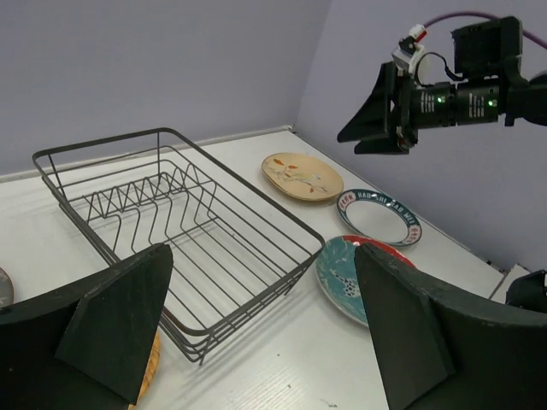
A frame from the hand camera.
> Fingertips to the grey plate at (x=6, y=286): how far? Round it.
~44 cm
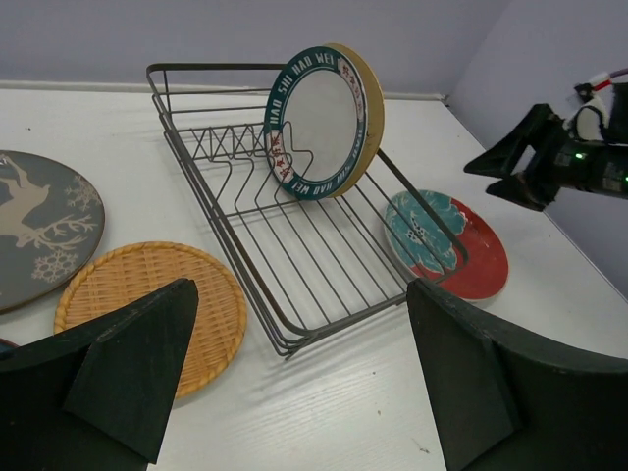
> Fingertips to the tan plate at (x=371, y=85): how far? Round it.
~36 cm
